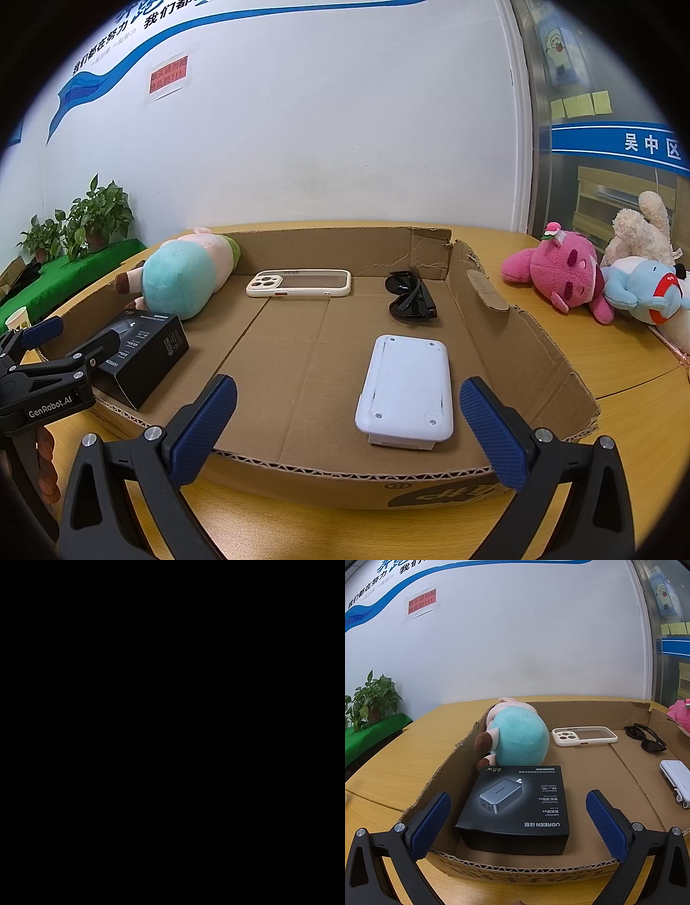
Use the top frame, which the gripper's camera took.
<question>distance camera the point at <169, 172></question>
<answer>85.5 cm</answer>
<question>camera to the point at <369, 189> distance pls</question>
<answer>88.2 cm</answer>
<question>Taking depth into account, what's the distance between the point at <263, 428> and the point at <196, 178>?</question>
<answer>104.8 cm</answer>
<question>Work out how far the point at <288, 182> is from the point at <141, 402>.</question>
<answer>87.1 cm</answer>
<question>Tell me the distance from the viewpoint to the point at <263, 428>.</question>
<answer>18.1 cm</answer>
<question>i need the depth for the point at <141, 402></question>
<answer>17.9 cm</answer>
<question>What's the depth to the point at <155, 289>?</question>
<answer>27.2 cm</answer>
